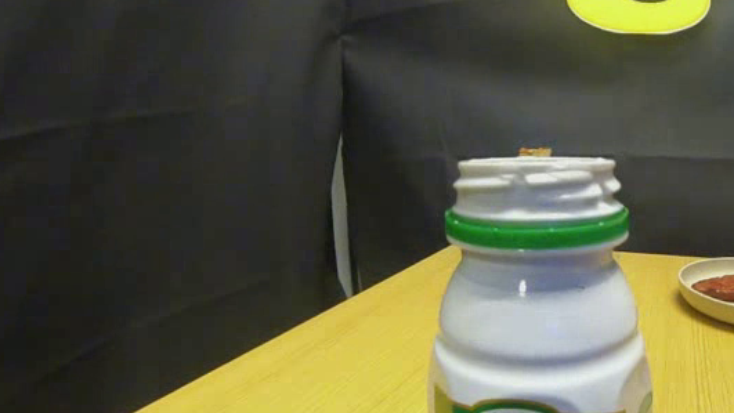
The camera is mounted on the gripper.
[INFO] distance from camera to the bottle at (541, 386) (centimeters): 7.6
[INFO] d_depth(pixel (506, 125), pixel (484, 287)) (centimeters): 67.4
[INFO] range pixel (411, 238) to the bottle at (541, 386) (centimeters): 82.7
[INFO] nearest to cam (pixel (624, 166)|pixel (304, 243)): pixel (624, 166)
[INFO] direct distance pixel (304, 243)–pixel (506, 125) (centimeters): 44.6
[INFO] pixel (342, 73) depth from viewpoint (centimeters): 92.5
